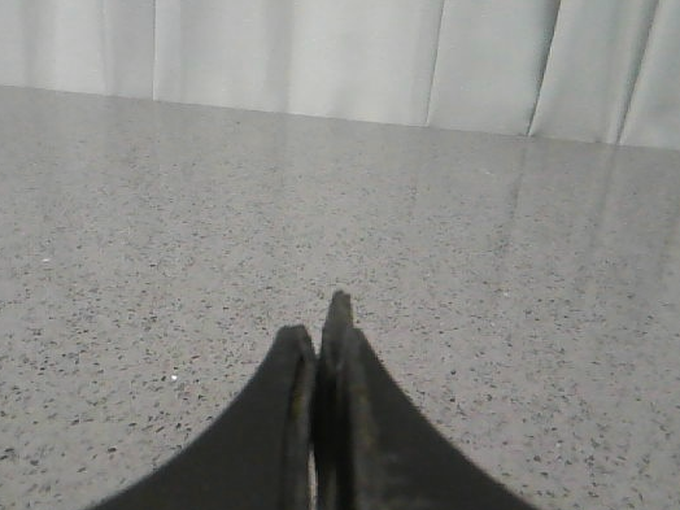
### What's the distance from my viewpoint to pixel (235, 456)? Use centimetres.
around 7.4 centimetres

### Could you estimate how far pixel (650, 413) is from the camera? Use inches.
around 10.8 inches

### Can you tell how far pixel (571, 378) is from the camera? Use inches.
around 11.5 inches

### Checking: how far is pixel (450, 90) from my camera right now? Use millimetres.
around 720 millimetres

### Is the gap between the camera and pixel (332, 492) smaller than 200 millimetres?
yes

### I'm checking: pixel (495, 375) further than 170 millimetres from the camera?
yes

